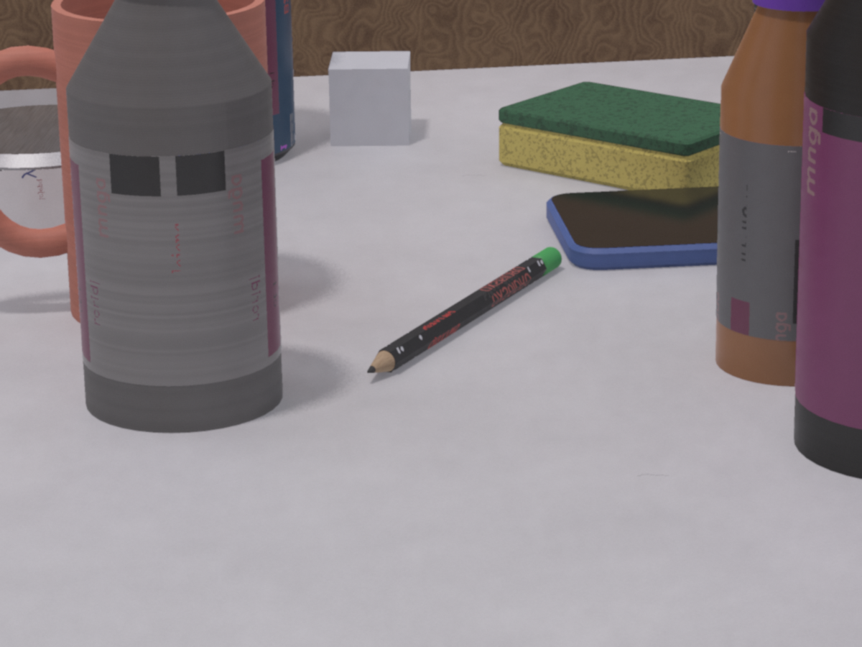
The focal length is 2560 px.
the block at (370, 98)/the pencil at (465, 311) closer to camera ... The pencil.
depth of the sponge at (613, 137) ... 1008mm.
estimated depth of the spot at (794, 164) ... 773mm.
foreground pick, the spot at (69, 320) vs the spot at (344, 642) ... The spot at (344, 642).
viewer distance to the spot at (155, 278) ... 751mm.
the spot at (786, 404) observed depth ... 781mm.
